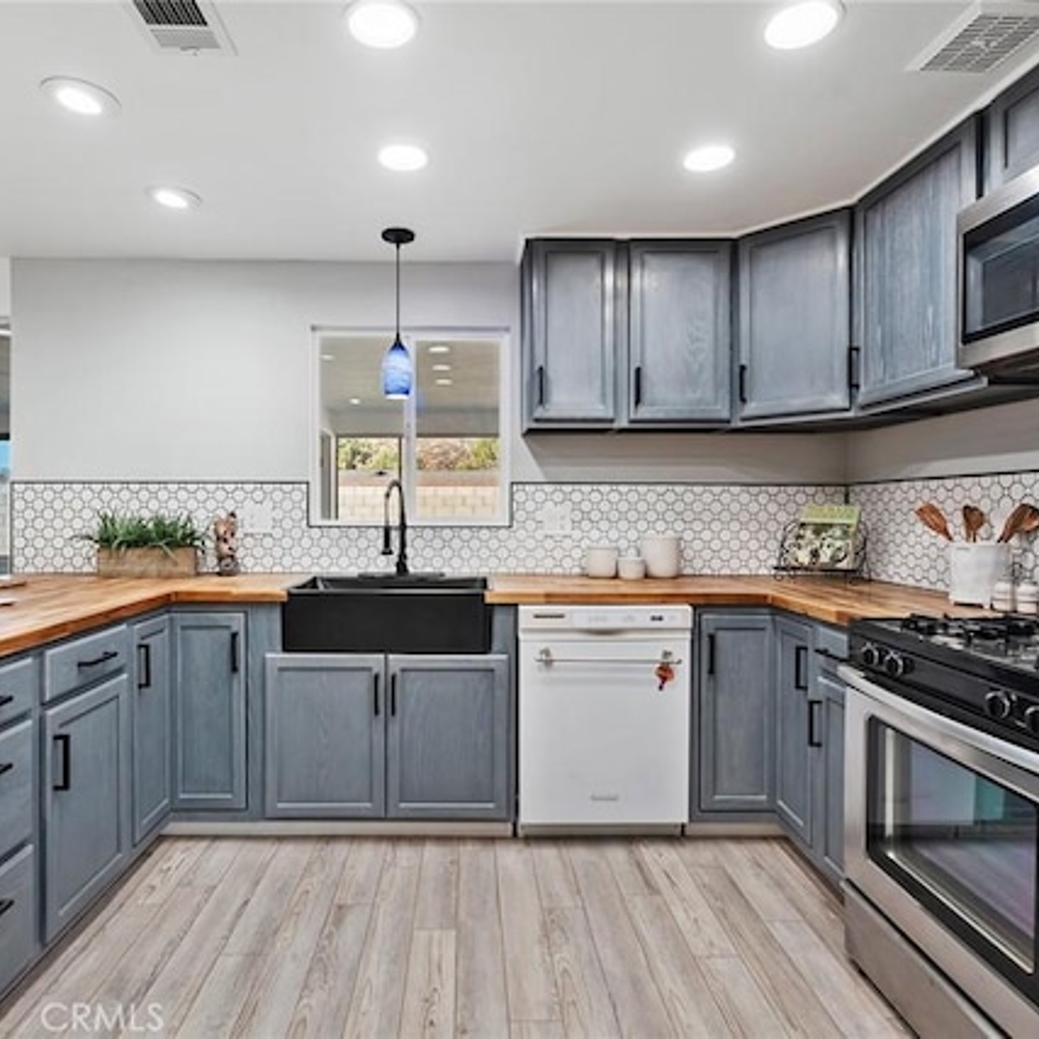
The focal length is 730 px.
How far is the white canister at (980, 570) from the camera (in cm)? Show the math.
Endpoints: (980, 541), (980, 606)
True span ≈ 20.1 cm
Span in the image = 606 - 541 = 65 px
Distance = focal length × true span / span in the image = 730 × 20.1 / 65 = 225.7 cm
